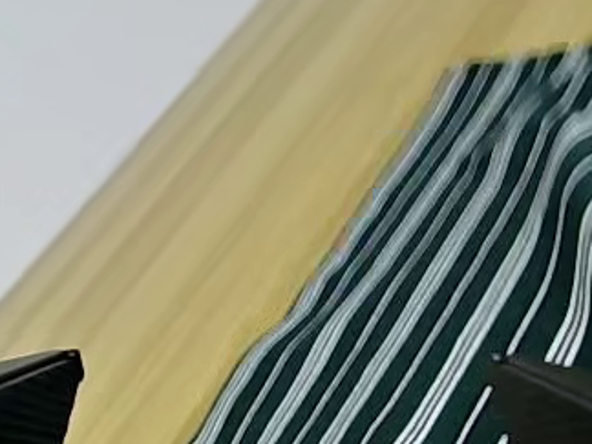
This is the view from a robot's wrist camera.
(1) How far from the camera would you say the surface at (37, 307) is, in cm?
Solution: 59.3 cm
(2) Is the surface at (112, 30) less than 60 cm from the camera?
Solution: nope
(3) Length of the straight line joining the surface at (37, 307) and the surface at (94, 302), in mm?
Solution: 134 mm
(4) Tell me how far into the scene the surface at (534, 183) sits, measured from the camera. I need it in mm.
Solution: 269 mm
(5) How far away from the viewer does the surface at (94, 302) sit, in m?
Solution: 0.504 m
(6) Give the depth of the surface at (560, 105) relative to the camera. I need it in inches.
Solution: 11.8 in
